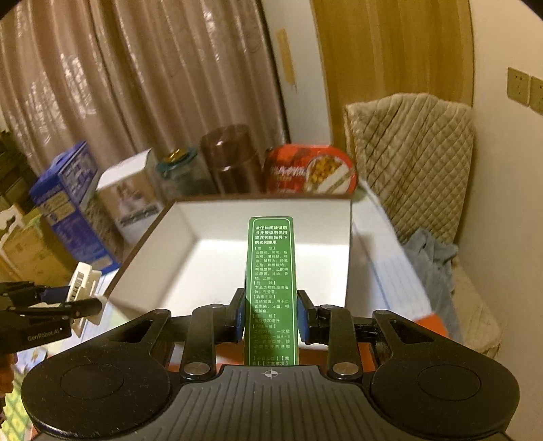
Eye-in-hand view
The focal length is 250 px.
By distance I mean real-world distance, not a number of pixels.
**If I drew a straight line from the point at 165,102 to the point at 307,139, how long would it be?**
87.2 cm

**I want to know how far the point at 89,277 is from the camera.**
23.0 cm

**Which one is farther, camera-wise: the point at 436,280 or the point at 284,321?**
the point at 436,280

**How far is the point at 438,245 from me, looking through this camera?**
63.8 cm

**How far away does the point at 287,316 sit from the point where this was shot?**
12.2 cm

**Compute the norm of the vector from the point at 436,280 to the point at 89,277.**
68.8 cm

